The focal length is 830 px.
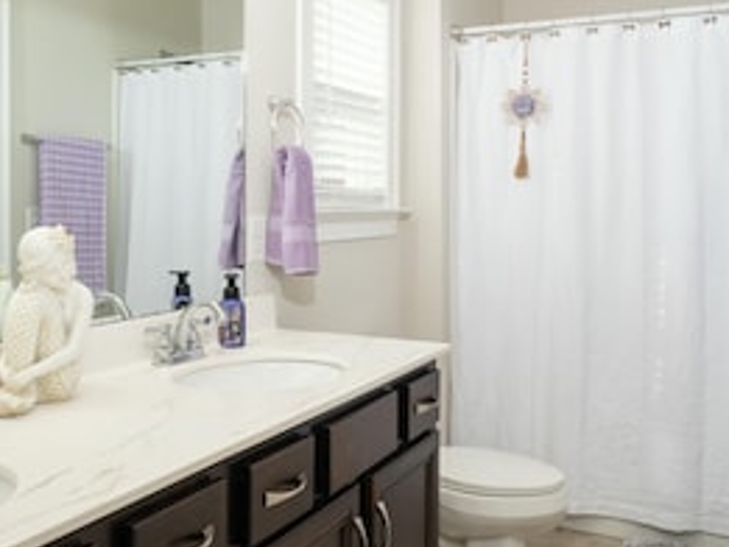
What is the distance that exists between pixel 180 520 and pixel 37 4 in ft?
3.39

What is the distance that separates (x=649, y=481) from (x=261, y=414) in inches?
78.4

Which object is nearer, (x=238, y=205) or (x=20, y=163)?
(x=20, y=163)

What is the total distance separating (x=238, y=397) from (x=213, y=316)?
1.72ft

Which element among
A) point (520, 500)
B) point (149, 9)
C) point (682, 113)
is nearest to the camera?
point (149, 9)

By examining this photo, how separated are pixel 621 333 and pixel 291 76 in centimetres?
150

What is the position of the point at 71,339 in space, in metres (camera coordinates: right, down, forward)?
(-0.53, 0.12, 1.50)

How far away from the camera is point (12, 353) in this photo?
1.43 m

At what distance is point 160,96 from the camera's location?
6.26 feet

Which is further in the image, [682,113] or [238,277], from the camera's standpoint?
[682,113]

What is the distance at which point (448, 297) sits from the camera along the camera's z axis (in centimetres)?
321

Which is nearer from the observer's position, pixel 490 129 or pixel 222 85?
pixel 222 85

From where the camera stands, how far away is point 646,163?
9.53 ft

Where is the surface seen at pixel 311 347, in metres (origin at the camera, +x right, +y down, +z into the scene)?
(-0.14, 0.18, 2.10)

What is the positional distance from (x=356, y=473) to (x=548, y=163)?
172 cm

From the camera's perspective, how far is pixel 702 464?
2.91m

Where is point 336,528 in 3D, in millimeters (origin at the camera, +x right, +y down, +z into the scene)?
(-54, 477, 1601)

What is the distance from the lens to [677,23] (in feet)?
9.25

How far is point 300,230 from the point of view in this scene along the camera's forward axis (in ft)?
7.40

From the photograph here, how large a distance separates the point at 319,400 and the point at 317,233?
97 cm

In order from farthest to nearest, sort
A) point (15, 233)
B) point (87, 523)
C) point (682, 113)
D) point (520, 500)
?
point (682, 113), point (520, 500), point (15, 233), point (87, 523)

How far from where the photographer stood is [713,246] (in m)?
2.83

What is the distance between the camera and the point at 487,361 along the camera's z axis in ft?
10.4
